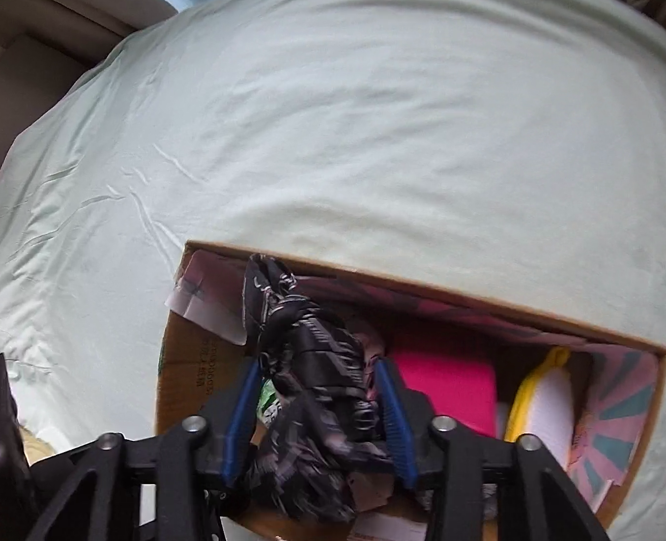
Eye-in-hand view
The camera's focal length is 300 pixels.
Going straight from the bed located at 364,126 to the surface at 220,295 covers 0.202 m.
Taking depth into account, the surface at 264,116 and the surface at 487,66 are 0.256 m apart.
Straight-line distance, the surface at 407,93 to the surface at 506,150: 0.112 m.
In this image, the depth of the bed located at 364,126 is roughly 0.269 m.
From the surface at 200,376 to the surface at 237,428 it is 0.151 m.
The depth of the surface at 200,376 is 0.205 m.
